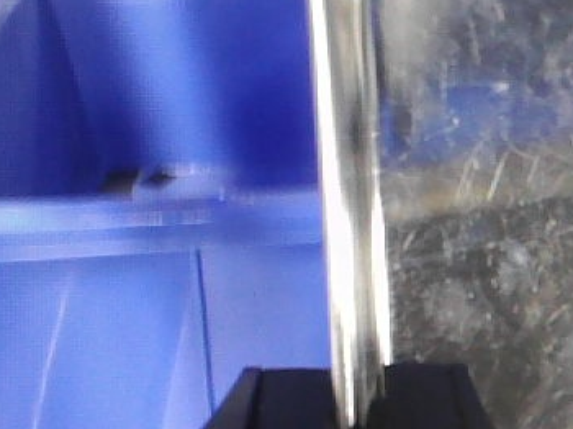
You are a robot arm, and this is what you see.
Input: Could you estimate how far the surface at (27, 262) is from the camera (cm)?
Output: The depth is 35.0 cm.
Input: Depth order question: does the surface at (498, 426) come after the surface at (53, 298) going away from the camera? Yes or no?
Output: no
Input: farther from camera: the surface at (221, 141) or the surface at (524, 136)?
Output: The surface at (221, 141).
Input: What's the distance between the surface at (498, 426) and the surface at (221, 141) (cm)?
Output: 58.2 cm or so.
Input: The surface at (324, 153) is how far from the camera (cm)?
Output: I'd say 15.8 cm.
Input: Let me know the depth of the surface at (239, 5). In cm, please.
Output: About 62.7 cm.
